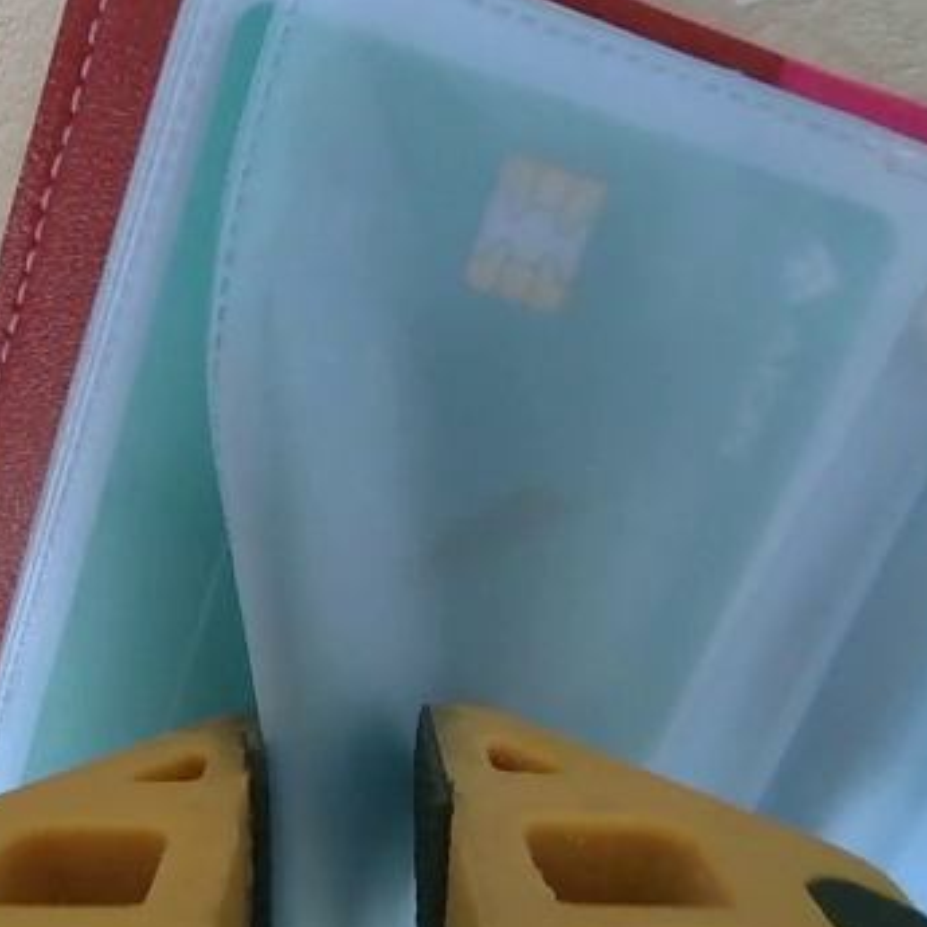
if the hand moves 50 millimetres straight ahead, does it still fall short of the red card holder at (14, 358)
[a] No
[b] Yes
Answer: a
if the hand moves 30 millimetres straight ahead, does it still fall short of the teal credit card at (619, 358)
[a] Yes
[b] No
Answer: b
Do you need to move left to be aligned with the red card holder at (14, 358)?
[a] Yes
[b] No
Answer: a
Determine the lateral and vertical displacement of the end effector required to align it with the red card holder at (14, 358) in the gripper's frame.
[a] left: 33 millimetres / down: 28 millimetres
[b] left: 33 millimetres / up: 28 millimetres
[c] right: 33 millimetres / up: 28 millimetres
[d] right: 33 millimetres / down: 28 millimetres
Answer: b
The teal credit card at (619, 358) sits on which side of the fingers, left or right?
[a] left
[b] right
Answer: b
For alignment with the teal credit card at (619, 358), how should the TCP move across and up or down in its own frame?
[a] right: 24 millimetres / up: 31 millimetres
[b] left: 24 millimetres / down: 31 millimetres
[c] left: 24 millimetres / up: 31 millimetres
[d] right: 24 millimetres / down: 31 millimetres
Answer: a
